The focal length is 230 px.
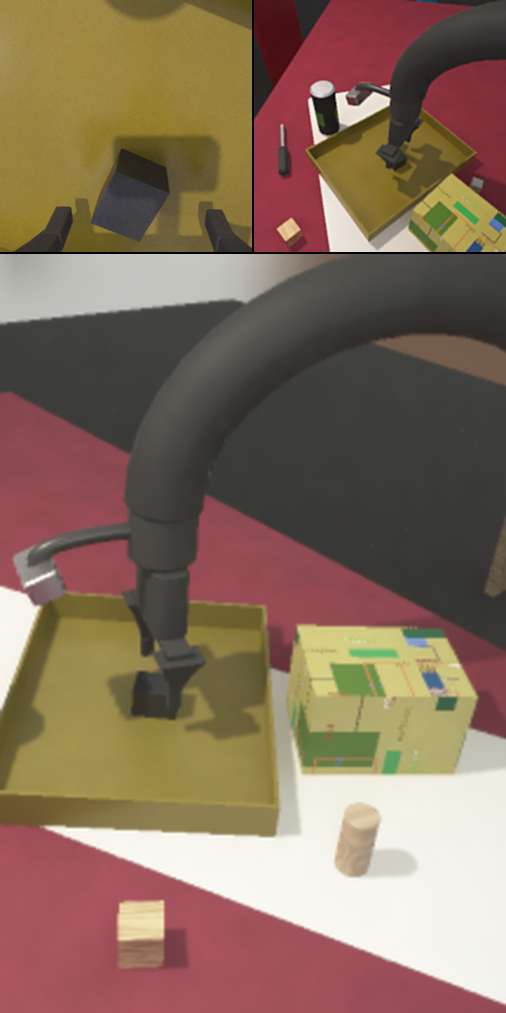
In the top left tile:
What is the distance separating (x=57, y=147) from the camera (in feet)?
0.51

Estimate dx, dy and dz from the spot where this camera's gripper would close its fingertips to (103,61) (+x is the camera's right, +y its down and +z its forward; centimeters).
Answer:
(-2.0, -8.9, -0.2)

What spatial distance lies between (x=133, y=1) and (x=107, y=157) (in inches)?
3.69

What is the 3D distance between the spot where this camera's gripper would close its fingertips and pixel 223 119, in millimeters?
77

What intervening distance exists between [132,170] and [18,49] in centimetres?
9.6

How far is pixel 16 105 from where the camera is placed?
0.15 m

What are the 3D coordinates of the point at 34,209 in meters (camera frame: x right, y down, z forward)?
(-0.069, 0.063, 0.177)

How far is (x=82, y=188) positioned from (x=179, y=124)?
0.269 feet

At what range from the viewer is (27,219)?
0.595 ft

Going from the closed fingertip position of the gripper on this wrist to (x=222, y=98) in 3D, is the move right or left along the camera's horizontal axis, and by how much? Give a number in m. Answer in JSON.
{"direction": "right", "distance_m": 0.050}

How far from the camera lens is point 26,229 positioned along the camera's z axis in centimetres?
18.5

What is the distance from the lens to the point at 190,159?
150 mm

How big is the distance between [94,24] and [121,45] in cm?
1.8

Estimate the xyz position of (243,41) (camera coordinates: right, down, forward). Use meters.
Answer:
(0.063, -0.046, 0.122)

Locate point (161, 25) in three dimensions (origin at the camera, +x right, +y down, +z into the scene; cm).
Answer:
(1.9, -5.4, 12.3)

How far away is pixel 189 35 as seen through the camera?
123mm

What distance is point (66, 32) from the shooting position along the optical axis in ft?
0.42

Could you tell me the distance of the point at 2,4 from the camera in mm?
127

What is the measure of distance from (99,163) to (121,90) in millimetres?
52

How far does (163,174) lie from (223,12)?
0.10 meters

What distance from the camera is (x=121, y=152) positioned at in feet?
0.48
